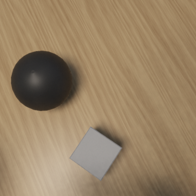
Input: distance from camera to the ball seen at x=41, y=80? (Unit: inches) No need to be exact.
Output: I'd say 8 in.
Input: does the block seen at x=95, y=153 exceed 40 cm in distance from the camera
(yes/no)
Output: no
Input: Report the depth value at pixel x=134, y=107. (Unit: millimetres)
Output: 268 mm, roughly.
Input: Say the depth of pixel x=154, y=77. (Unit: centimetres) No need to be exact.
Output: Roughly 27 cm.
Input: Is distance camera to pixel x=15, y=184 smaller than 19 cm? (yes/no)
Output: no
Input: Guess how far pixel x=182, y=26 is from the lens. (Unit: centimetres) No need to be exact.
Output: It's about 29 cm away.
